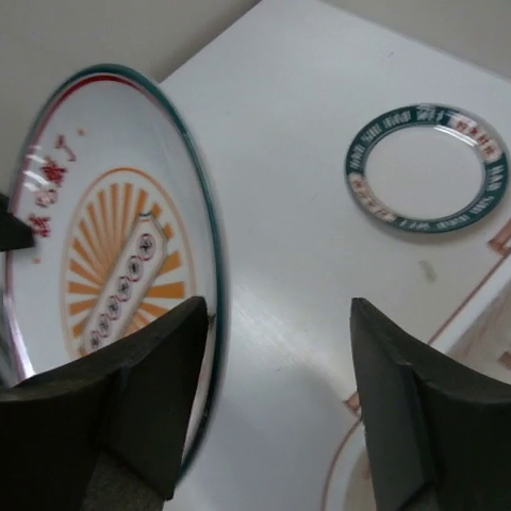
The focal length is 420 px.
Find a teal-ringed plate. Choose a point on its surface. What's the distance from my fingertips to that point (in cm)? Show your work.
Where the fingertips would meet: pixel (277, 306), depth ≈ 14.9 cm
Teal-ringed plate: pixel (428, 169), depth ≈ 53.6 cm
Ahead = object depth − fingertip depth = 53.6 − 14.9 = 38.7 cm
Right of the fingertips ≈ 17.9 cm
Down from the fingertips ≈ -12.5 cm
Total distance = √(ahead² + right² + down²) = √(38.7² + 17.9² + (-12.5)²) = 44.4 cm
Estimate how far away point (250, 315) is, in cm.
49.6
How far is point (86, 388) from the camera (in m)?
0.07
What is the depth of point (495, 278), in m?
0.30
